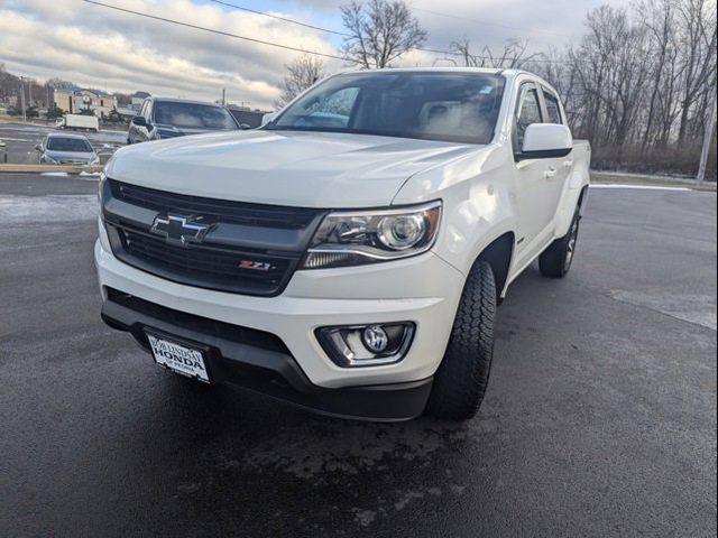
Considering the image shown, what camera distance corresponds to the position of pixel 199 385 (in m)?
2.91

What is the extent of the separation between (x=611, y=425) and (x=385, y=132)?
2098 millimetres

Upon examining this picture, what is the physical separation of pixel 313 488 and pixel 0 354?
2.23 metres

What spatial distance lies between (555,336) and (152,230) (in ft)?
10.2

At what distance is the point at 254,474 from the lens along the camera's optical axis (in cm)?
219

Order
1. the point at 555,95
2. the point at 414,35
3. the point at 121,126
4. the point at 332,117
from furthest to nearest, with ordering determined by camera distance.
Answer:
the point at 121,126 > the point at 414,35 > the point at 555,95 > the point at 332,117

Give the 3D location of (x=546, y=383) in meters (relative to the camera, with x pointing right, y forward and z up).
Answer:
(1.17, 3.20, -0.72)

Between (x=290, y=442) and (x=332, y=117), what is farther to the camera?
(x=332, y=117)

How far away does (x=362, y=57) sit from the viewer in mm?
38062

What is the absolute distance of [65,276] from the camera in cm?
464

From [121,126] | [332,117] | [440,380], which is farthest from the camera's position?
[121,126]

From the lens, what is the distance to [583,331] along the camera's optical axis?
164 inches

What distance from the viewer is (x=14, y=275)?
455 cm

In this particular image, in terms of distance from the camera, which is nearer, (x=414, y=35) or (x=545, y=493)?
(x=545, y=493)

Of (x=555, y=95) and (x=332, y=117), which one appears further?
(x=555, y=95)

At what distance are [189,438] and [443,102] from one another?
7.98ft

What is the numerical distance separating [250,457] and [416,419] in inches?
34.4

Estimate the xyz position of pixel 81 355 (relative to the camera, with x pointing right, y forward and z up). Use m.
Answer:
(-1.72, 3.17, -0.54)

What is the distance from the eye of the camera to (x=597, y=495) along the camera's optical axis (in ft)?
7.11

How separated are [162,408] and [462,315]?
5.30ft

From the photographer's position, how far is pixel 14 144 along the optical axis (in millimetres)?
32594

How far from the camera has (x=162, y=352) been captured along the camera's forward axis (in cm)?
218

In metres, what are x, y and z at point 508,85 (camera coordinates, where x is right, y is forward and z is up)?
(0.96, 3.29, 1.18)
